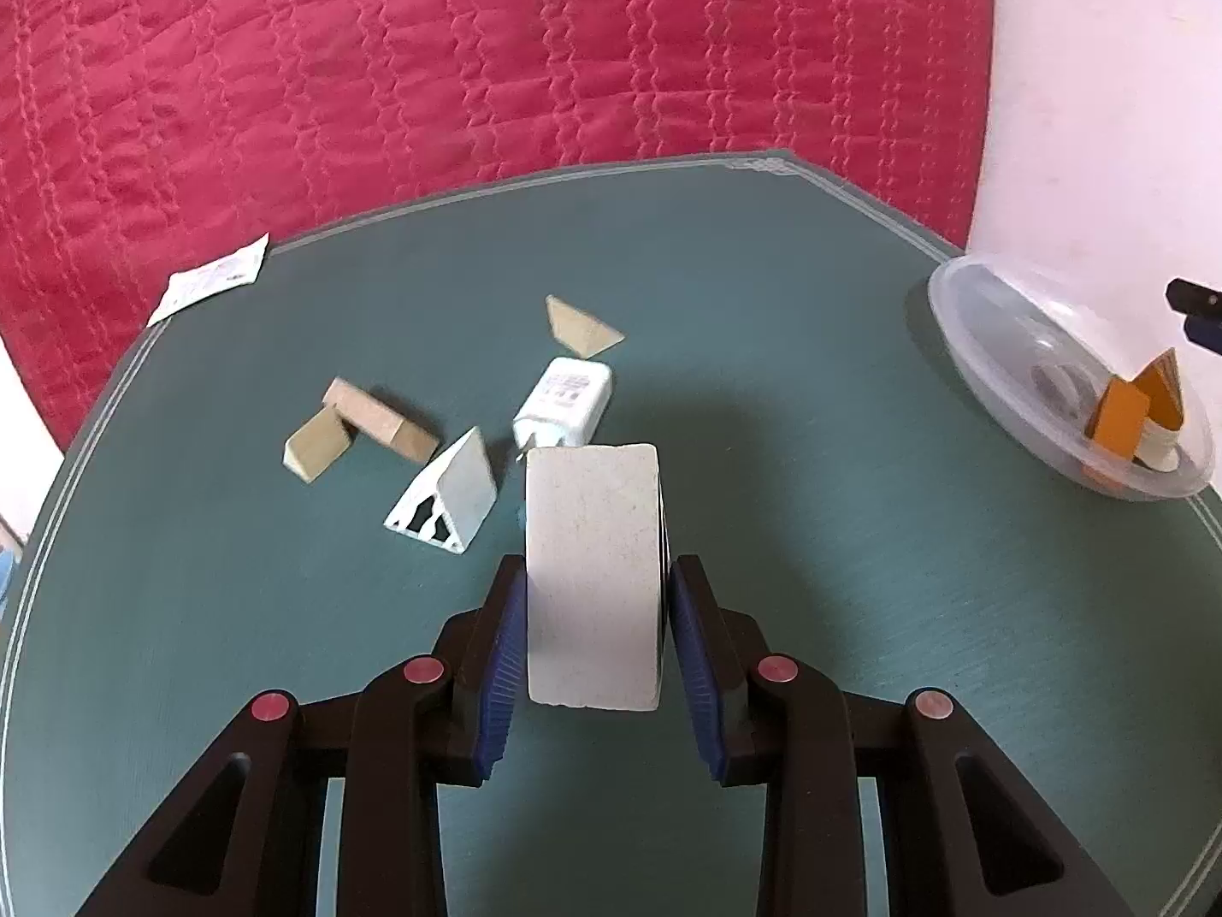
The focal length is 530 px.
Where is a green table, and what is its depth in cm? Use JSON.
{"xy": [816, 516], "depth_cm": 19.5}
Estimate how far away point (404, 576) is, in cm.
18.6
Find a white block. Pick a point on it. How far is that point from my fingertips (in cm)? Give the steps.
Where the fingertips would meet: pixel (605, 569), depth ≈ 13.1 cm
White block: pixel (591, 576), depth ≈ 11.0 cm
Ahead = object depth - fingertip depth = 11.0 - 13.1 = -2.1 cm
Right of the fingertips ≈ -0.3 cm
Down from the fingertips ≈ -0.4 cm
Distance = √(ahead² + right² + down²) = √((-2.1)² + (-0.3)² + (-0.4)²) = 2.2 cm
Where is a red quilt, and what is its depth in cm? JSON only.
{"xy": [473, 45], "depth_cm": 45.1}
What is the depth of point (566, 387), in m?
0.23
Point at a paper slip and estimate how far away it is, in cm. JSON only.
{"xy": [212, 276], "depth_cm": 42.9}
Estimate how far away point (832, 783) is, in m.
0.05
